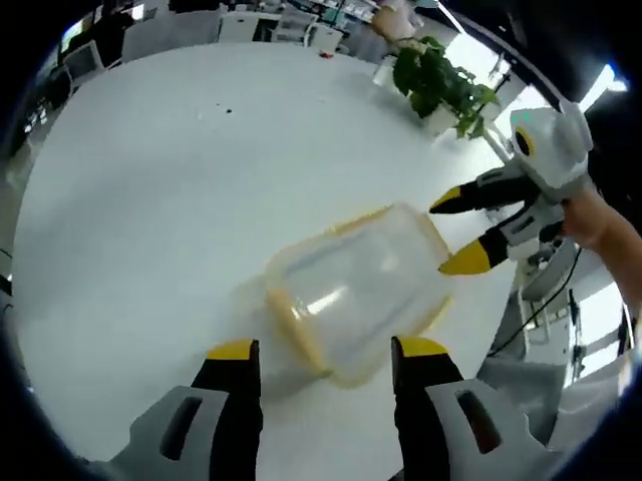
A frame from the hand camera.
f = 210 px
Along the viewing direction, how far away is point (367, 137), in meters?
Roughly 0.384 m

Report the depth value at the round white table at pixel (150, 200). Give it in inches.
Roughly 6.9 in

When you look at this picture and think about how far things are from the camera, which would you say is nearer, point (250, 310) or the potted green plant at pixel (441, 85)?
Point (250, 310)

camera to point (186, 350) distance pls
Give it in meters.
Roughly 0.137 m

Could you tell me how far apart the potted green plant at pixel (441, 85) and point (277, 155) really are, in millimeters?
Roughly 499 mm

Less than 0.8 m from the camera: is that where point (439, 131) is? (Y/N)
Y

